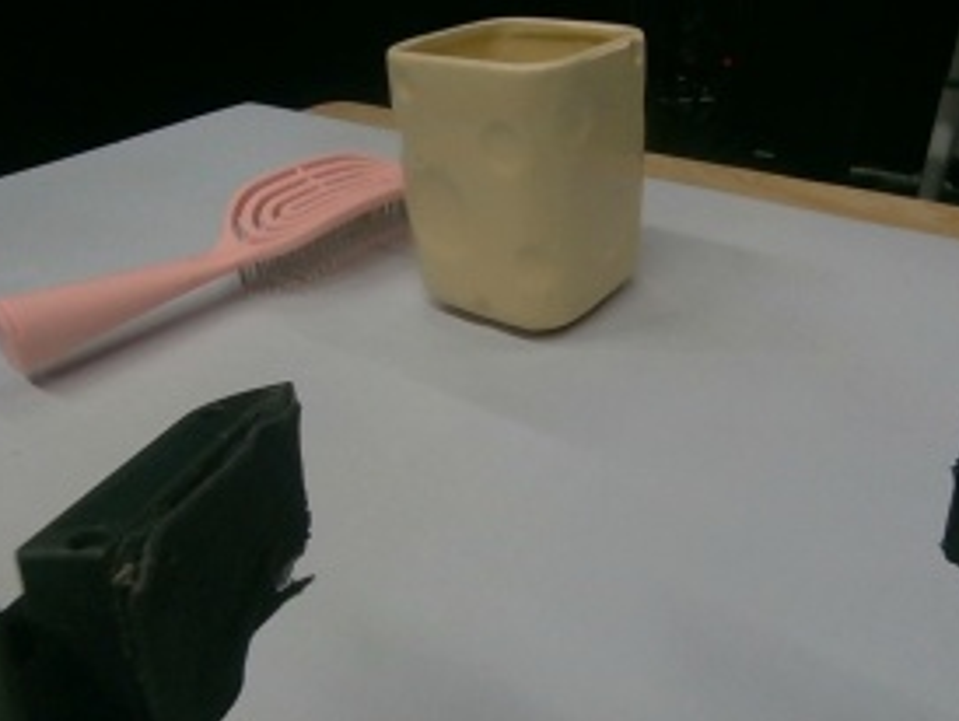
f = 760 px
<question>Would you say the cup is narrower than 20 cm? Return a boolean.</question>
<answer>True</answer>
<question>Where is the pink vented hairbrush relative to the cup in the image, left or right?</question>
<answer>left</answer>
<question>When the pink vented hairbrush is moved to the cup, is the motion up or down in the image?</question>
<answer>up</answer>
